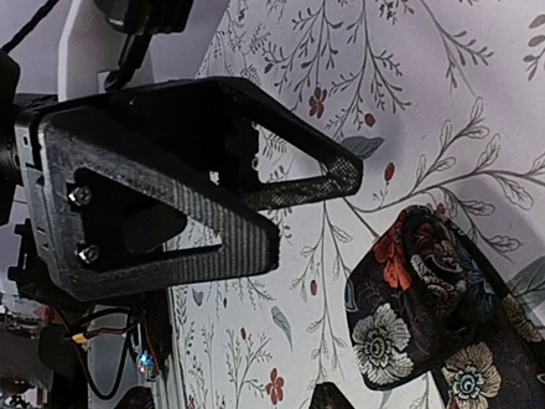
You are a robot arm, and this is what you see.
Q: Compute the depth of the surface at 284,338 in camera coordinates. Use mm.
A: 227
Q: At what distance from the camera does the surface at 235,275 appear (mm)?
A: 118
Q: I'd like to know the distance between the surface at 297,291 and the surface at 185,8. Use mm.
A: 152
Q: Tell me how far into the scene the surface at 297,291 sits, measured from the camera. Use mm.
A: 225
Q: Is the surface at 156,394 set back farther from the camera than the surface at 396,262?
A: yes
